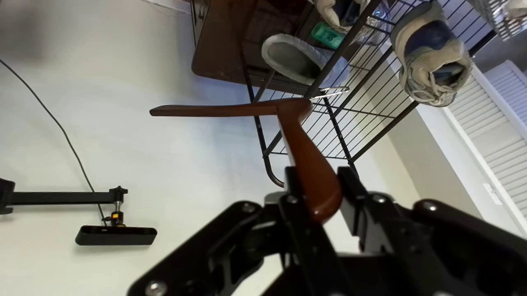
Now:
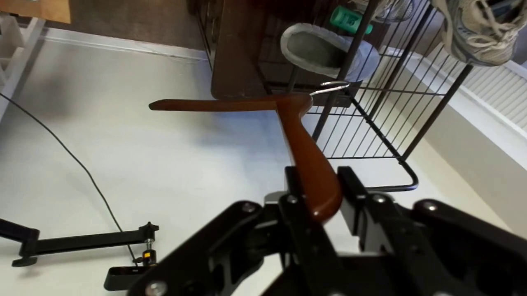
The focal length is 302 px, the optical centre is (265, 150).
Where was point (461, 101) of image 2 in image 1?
hidden
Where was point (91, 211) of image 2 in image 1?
[63, 165]
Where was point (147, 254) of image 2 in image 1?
[115, 215]
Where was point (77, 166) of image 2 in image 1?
[51, 118]
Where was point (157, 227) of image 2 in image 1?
[126, 191]
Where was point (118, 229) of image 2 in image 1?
[89, 186]
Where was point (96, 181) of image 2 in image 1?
[69, 136]
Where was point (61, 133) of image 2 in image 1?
[32, 80]
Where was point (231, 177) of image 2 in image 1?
[200, 147]
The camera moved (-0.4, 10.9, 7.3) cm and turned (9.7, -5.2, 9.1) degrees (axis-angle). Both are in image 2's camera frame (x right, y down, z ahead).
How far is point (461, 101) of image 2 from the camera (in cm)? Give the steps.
Match in image 1: hidden, so can't triangulate
Depth by eye ≈ 169.4 cm
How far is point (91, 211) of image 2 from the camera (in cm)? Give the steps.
Match in image 1: (63, 165)
Lens distortion: small
Without the rotation = (63, 165) rotated by (-9.7, 5.2, -9.1) degrees = (104, 244)
Disparity in y = 244 − 211 = 33 px
Pixels from centre = 244 − 150 = 94 px
Depth = (focal length × move down − pixels from centre × move ahead) / disparity = (302 × 10.9 − 94 × 7.3) / 33 = (3291.8 − 686.2) / 33 = 2605.6 / 33 = 79.0 cm
